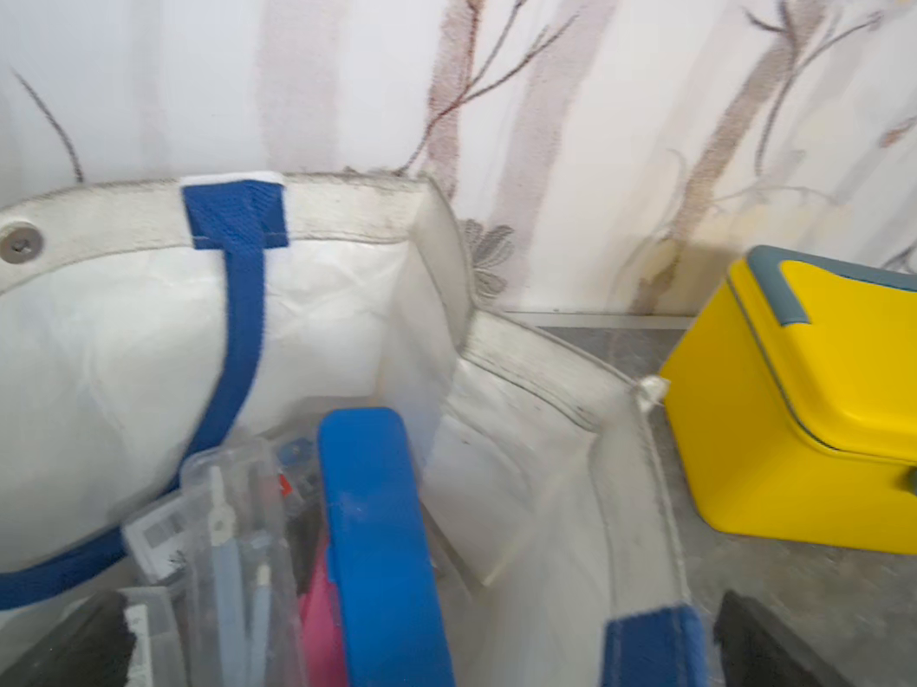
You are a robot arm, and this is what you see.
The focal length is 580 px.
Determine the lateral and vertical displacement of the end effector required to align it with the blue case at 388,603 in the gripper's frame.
left 1.6 cm / down 15.3 cm

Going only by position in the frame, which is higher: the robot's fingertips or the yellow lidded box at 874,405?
the yellow lidded box at 874,405

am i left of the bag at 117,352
no

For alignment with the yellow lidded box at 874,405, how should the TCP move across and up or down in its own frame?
right 26.0 cm / down 12.0 cm

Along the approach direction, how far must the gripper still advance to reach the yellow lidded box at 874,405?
about 20.9 cm

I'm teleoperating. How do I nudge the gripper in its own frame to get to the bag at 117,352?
left 13.3 cm / down 4.9 cm / forward 15.2 cm

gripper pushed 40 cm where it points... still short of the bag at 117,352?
no

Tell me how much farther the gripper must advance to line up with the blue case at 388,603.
about 11.5 cm

